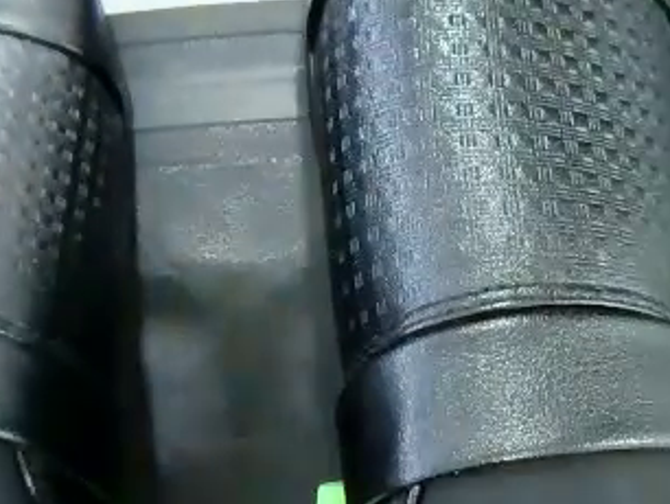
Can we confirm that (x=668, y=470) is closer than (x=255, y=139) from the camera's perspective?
Yes

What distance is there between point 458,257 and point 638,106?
0.140 feet

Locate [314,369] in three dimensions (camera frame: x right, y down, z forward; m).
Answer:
(-0.006, 0.032, 0.217)

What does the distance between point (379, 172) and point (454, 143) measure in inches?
0.50

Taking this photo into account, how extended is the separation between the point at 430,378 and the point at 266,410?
0.12 meters

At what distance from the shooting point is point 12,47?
0.17 m

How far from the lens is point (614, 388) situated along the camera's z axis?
10.1 cm

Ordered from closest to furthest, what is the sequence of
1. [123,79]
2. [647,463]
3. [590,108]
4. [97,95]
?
[647,463] < [590,108] < [97,95] < [123,79]

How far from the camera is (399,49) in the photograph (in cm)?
12.4

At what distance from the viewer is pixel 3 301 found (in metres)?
0.14

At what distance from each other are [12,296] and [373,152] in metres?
0.08

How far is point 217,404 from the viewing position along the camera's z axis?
21.6 cm

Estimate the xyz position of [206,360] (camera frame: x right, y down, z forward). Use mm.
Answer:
(-35, 30, 216)

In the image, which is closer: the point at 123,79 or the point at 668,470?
the point at 668,470

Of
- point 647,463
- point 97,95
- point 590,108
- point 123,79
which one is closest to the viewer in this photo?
point 647,463

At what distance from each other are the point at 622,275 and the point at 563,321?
0.01m

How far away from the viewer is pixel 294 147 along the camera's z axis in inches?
8.59

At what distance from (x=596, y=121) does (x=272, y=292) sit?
4.68 inches

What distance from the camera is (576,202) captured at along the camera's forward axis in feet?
0.37

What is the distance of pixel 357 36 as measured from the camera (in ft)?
0.43

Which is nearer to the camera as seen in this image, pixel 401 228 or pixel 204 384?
pixel 401 228

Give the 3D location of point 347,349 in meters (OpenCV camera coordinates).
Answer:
(0.002, 0.015, 0.121)

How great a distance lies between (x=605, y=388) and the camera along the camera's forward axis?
0.10 metres
